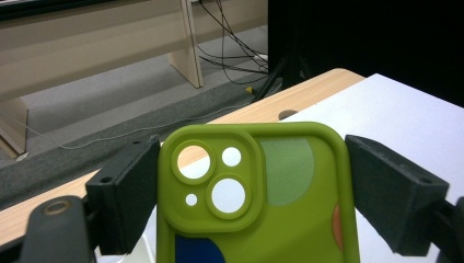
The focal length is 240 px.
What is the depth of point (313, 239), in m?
0.09
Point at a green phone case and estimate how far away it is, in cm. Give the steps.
Pixel: (256, 205)
Endpoints: (158, 192), (351, 192)
Size in pixels = 351 - 158 = 193 px
True size ≈ 7.0 cm
Depth = focal length * true size / size in pixels = 240 * 7.0 / 193 = 8.7 cm
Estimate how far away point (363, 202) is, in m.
0.08
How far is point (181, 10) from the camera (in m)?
1.43
